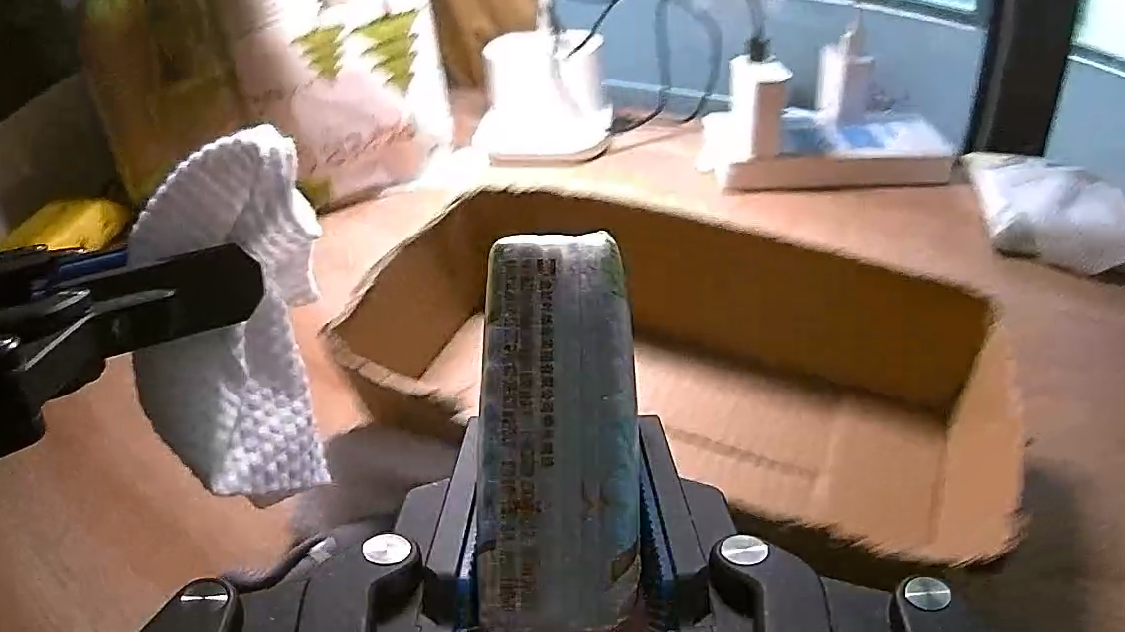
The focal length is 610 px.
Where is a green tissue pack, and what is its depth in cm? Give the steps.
Location: (556, 419)
Edges: (479, 436), (639, 440)
Size in the image = sqrt((639 - 479)^2 + (440 - 436)^2) = 160 px
Actual size ≈ 2.4 cm
Distance from the camera = focal length * actual size / size in the image = 610 * 2.4 / 160 = 9.2 cm
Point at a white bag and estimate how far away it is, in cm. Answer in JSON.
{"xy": [1057, 221], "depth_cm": 30.9}
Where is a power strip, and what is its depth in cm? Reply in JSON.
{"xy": [829, 161], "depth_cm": 39.7}
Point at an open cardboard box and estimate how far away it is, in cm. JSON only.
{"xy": [898, 340], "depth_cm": 24.5}
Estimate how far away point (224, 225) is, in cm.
13.2
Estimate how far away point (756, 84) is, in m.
0.367
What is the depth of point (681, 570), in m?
0.074
